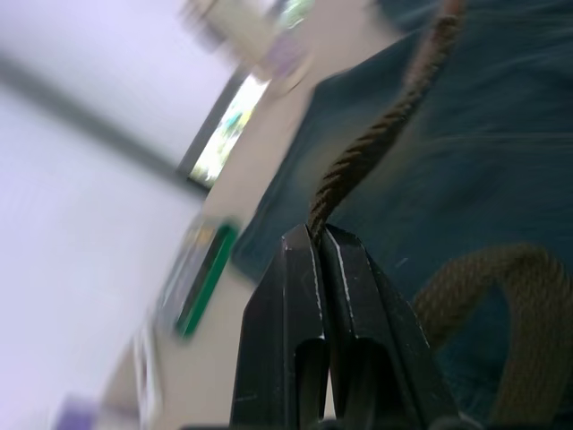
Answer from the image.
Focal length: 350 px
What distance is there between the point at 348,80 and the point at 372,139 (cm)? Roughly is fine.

33

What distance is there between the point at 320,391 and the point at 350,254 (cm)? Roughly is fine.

3

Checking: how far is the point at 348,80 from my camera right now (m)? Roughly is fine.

0.40

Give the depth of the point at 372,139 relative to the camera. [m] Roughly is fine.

0.09

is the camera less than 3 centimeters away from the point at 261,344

no

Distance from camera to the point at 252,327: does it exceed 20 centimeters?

no

